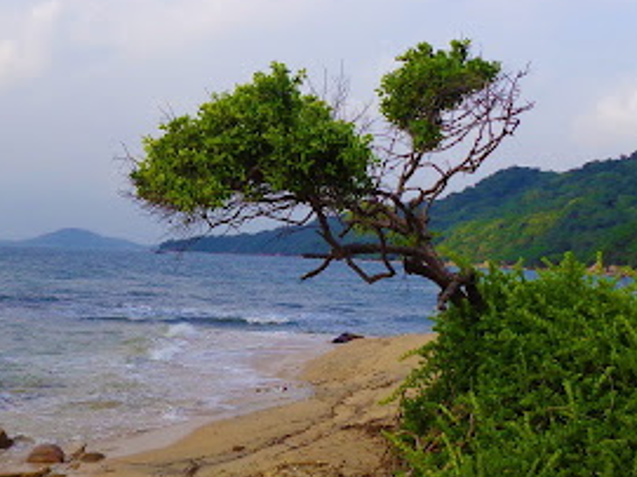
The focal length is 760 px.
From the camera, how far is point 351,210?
9870 millimetres

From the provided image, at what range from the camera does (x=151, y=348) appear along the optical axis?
32.2 meters

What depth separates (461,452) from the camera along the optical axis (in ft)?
31.3

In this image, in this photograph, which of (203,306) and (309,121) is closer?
(309,121)

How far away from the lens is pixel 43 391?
2232 cm

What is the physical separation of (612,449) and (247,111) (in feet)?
17.9

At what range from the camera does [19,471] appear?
46.6 ft

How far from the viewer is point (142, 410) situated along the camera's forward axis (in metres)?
20.3

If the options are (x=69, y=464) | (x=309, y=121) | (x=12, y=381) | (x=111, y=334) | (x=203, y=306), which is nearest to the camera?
(x=309, y=121)

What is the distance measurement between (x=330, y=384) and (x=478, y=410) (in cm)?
1576

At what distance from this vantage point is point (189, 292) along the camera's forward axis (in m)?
71.0

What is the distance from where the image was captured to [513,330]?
33.5ft

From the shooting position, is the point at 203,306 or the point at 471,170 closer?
the point at 471,170

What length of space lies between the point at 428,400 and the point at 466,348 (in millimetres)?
1005

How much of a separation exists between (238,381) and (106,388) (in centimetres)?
471

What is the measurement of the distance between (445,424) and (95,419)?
1171 cm

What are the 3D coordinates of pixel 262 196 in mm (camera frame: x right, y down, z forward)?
(-759, -544, 9752)

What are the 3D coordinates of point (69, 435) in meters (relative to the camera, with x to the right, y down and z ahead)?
(-5.95, 4.71, 17.41)

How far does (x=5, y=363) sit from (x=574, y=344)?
22656 millimetres

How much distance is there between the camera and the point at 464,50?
1082cm

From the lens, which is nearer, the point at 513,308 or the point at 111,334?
the point at 513,308

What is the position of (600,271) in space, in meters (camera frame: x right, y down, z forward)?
(3.82, 0.45, 11.26)

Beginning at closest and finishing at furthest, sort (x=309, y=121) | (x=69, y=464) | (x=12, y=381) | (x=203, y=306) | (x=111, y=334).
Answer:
(x=309, y=121) < (x=69, y=464) < (x=12, y=381) < (x=111, y=334) < (x=203, y=306)
